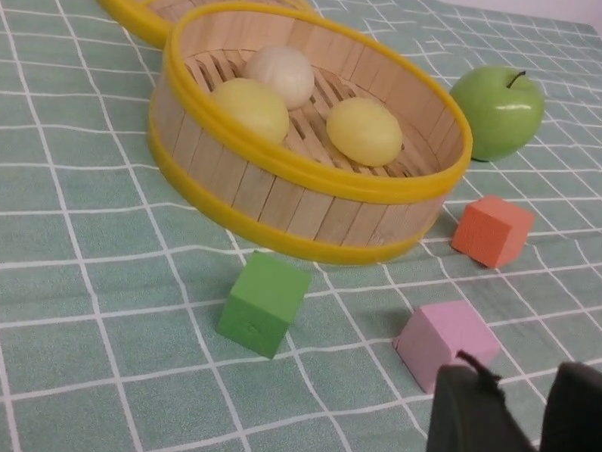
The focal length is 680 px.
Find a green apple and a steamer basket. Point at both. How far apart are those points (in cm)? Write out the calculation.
Green apple: at (498, 96), depth ≈ 54.0 cm
Steamer basket: at (333, 211), depth ≈ 39.8 cm
Difference across the image ≈ 17.6 cm
Depth difference = 54.0 - 39.8 = 14.2 cm
Straight-line distance = √(difference across the image² + depth difference²) = √(17.6² + 14.2²) = 22.6 cm
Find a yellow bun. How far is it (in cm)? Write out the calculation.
Pixel: (363, 128)
Edges: (336, 104), (393, 160)
Span in the image = √((393 - 336)² + (160 - 104)²) = 80 px
True span ≈ 5.5 cm
Depth = focal length · true span / span in the image = 680 · 5.5 / 80 = 46.8 cm
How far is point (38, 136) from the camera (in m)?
0.42
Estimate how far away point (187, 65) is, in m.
0.48
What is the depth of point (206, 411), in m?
0.32
